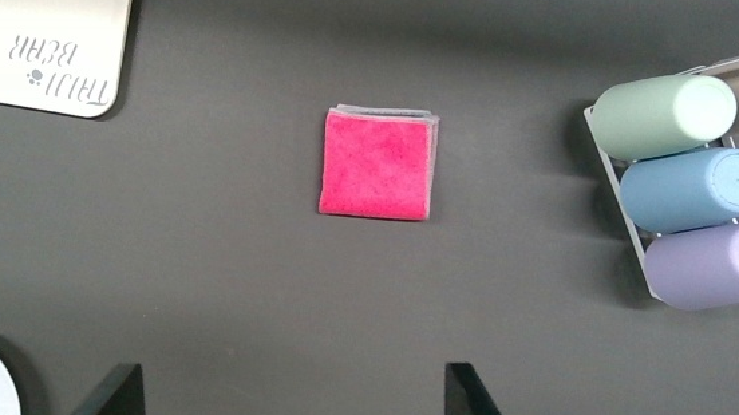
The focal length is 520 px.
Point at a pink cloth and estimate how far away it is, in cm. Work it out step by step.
Location: (379, 165)
Opposite edges: (323, 158), (434, 167)
Size in the image = sqrt((434 - 323)**2 + (167 - 158)**2) = 111 px
Actual size ~ 12.3 cm
Distance = focal length * actual size / size in the image = 520 * 12.3 / 111 = 57.6 cm
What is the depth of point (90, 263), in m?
0.62
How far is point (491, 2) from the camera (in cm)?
57.4
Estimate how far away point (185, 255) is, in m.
0.61
